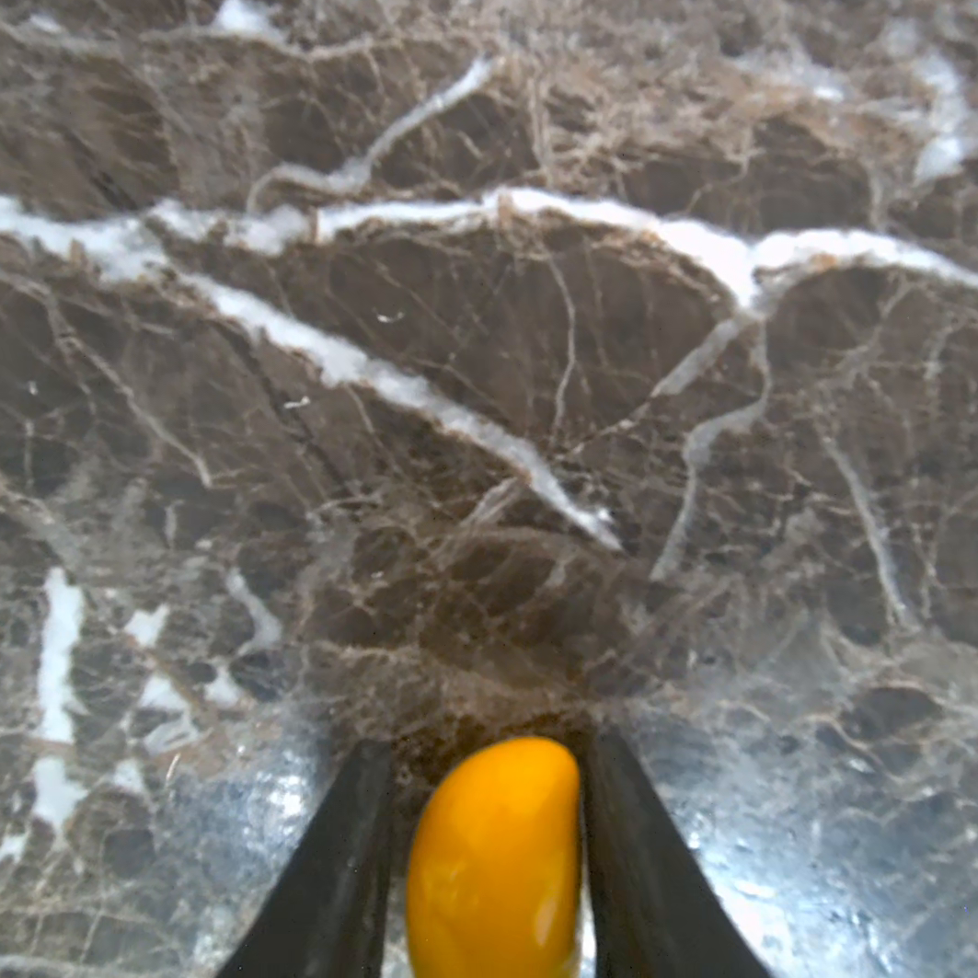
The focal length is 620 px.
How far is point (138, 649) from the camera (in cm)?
10.1
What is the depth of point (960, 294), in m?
0.102
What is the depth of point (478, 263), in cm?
10.1
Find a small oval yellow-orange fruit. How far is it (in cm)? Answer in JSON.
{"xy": [497, 837], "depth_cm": 8.1}
